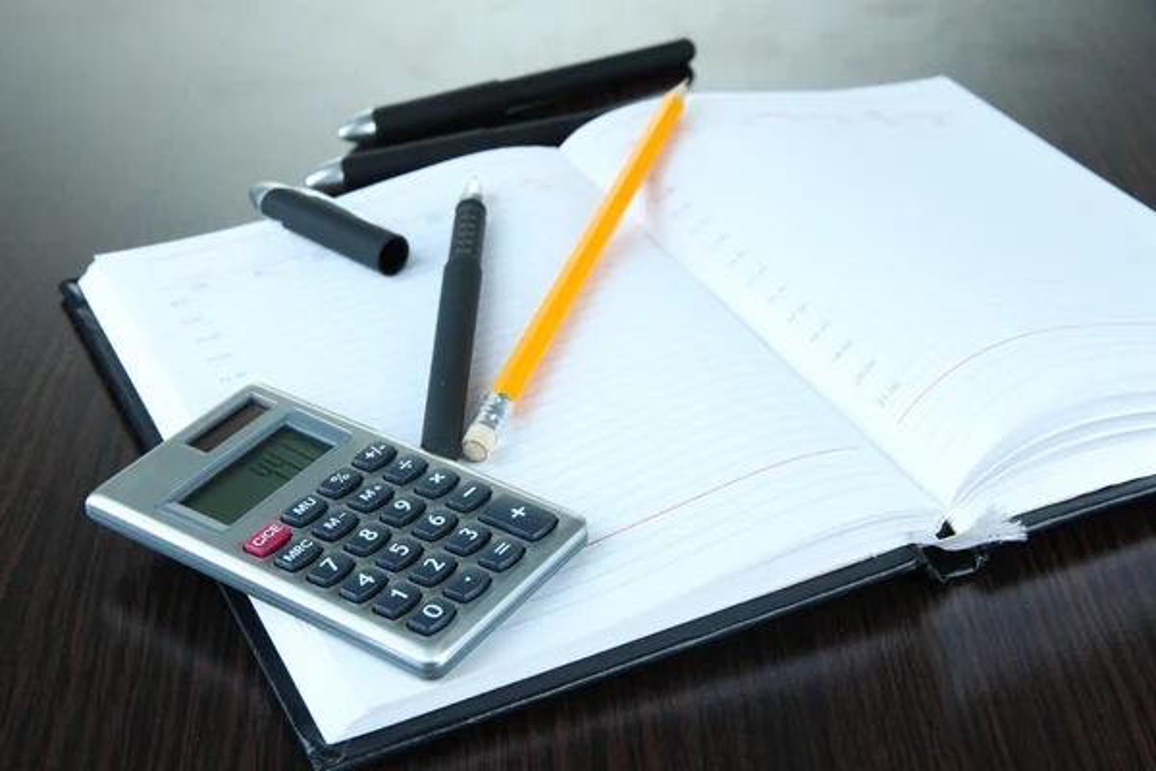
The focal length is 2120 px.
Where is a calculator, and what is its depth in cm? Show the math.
Location: (340, 525)
Edge pixels: (116, 475), (544, 579)
Apparent size = √((544 - 116)² + (579 - 475)²) = 440 px
Real size ≈ 11.5 cm
Depth = focal length × real size / apparent size = 2120 × 11.5 / 440 = 55.4 cm
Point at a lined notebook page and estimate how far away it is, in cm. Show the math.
Location: (575, 434)
Edge pixels: (89, 272), (927, 538)
Apparent size = √((927 - 89)² + (538 - 272)²) = 879 px
Real size ≈ 25.6 cm
Depth = focal length × real size / apparent size = 2120 × 25.6 / 879 = 61.7 cm
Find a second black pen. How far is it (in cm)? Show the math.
Location: (455, 328)
Edge pixels: (442, 455), (474, 180)
Apparent size = √((474 - 442)² + (455 - 180)²) = 277 px
Real size ≈ 8.3 cm
Depth = focal length × real size / apparent size = 2120 × 8.3 / 277 = 63.5 cm
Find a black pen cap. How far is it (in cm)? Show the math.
Location: (332, 226)
Edge pixels: (251, 189), (405, 261)
Apparent size = √((405 - 251)² + (261 - 189)²) = 170 px
Real size ≈ 5.5 cm
Depth = focal length × real size / apparent size = 2120 × 5.5 / 170 = 68.6 cm
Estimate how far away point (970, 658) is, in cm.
54.8
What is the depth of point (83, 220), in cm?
73.4
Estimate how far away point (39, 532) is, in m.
0.586
